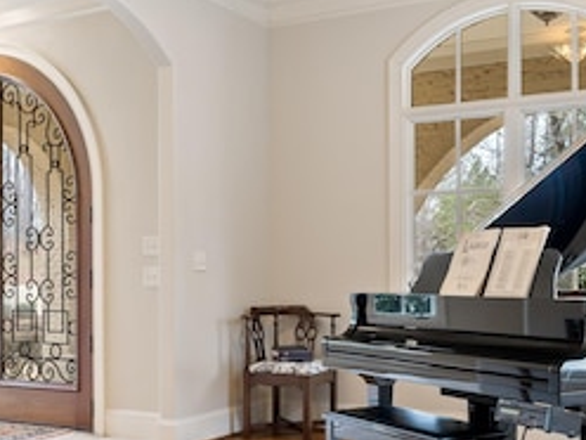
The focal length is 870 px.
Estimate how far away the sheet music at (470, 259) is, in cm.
341.2
